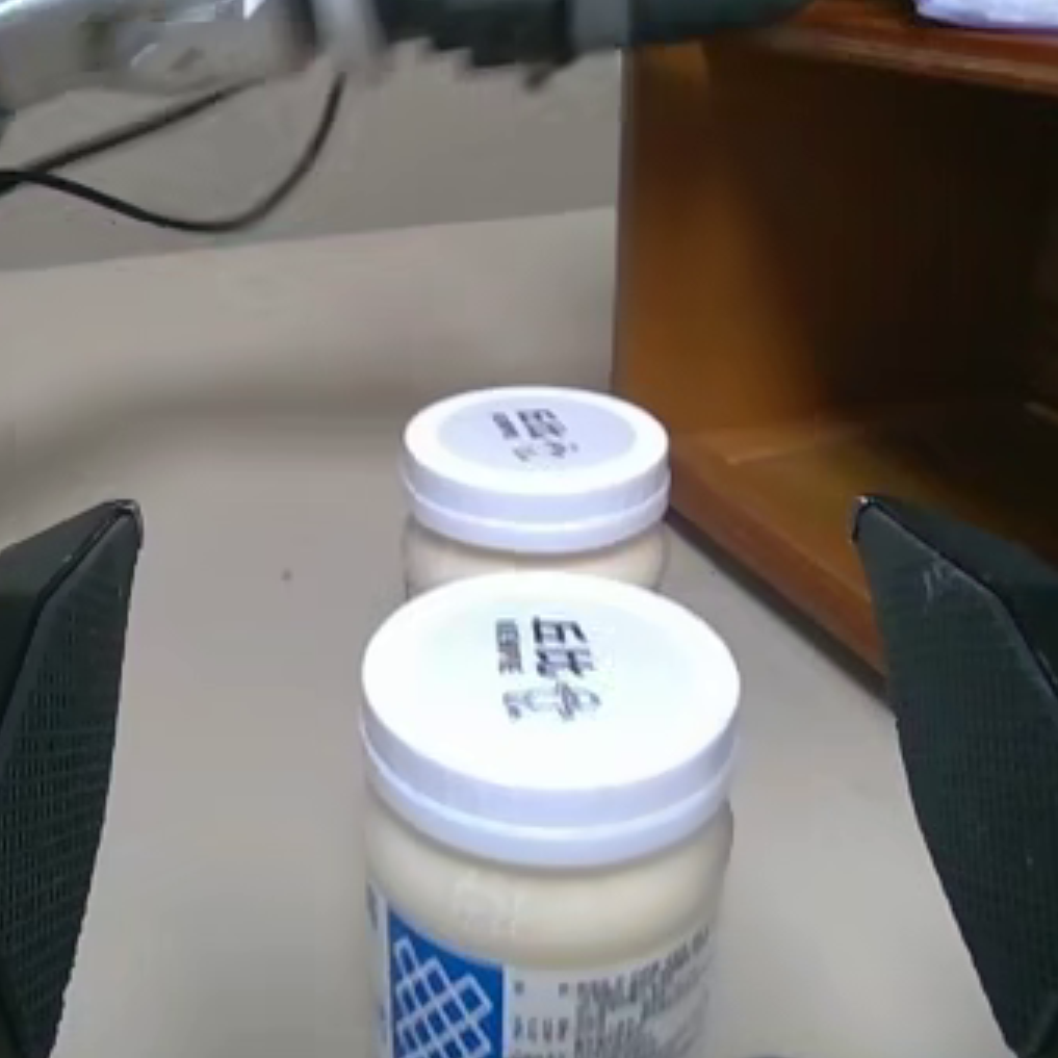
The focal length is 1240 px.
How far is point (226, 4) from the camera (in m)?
0.311
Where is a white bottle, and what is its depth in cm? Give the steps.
Location: (550, 713)
Edges: (366, 831), (731, 831)
Apparent span = 731 - 366 = 365 px
Actual span: about 5.3 cm
Distance = focal length * actual span / apparent span = 1240 * 5.3 / 365 = 18.0 cm
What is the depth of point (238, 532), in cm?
41.6
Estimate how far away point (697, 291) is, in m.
0.396
